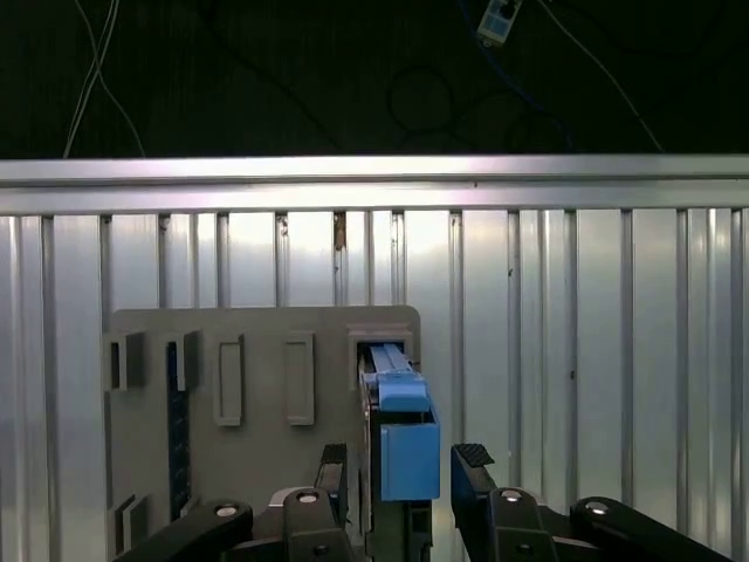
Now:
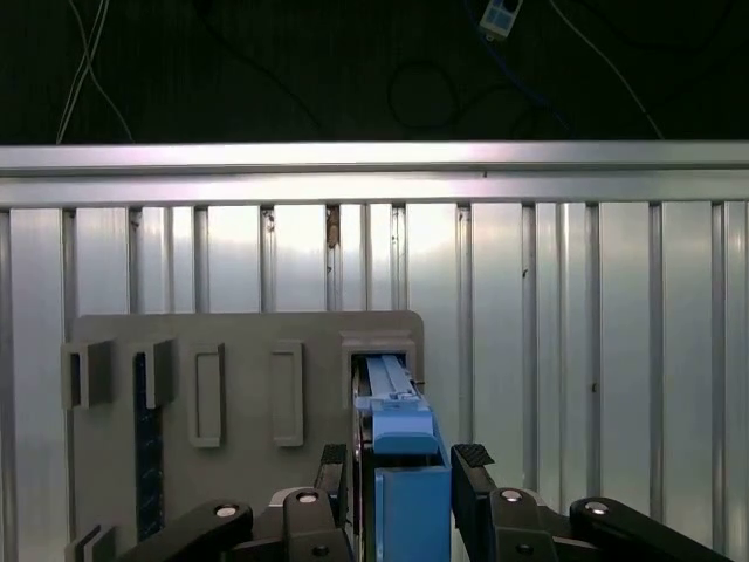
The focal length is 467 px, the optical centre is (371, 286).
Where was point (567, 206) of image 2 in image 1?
[547, 213]
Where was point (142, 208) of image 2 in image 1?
[170, 215]
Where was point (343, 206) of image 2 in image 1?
[349, 213]
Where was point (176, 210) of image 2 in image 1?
[200, 216]
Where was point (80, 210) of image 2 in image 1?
[115, 216]
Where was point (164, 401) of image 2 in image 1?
[191, 385]
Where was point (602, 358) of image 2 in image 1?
[579, 348]
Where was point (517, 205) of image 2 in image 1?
[504, 212]
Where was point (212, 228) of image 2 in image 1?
[232, 233]
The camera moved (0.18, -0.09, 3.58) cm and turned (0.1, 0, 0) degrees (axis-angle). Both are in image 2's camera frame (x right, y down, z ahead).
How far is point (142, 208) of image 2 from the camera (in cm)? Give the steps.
Match in image 1: (170, 215)
Lens distortion: small
Corrected for the turn = (170, 215) rotated by (-0.1, 0, 0) degrees = (170, 216)
Disparity in x = 170 - 142 = 28 px
Pixels from centre = 170 - 371 = -201 px
Depth = (focal length · move right - pixels from centre · move ahead) / disparity = (467 · 0.18 - (-201) · 3.58) / 28 = (84.06 - (-719.58)) / 28 = 803.64 / 28 = 28.7 cm
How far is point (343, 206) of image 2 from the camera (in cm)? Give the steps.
Match in image 1: (349, 213)
Lens distortion: small
Corrected for the turn = (349, 213) rotated by (-0.1, 0, 0) degrees = (349, 214)
Disparity in y = 214 - 206 = 8 px, too small to triangulate
Depth ≈ 28.3 cm
